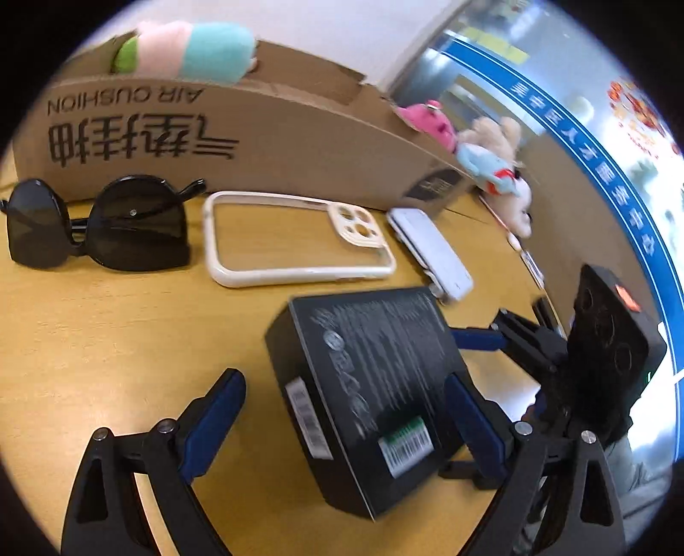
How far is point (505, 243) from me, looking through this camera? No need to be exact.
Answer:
537 mm from the camera.
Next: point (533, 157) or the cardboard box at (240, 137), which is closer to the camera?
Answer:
The closer one is the cardboard box at (240, 137).
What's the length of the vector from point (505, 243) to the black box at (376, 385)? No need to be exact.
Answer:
The distance is about 593 mm.
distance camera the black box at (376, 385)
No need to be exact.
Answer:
108 mm from the camera.
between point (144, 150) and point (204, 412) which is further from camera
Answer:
Point (144, 150), it's more distant.
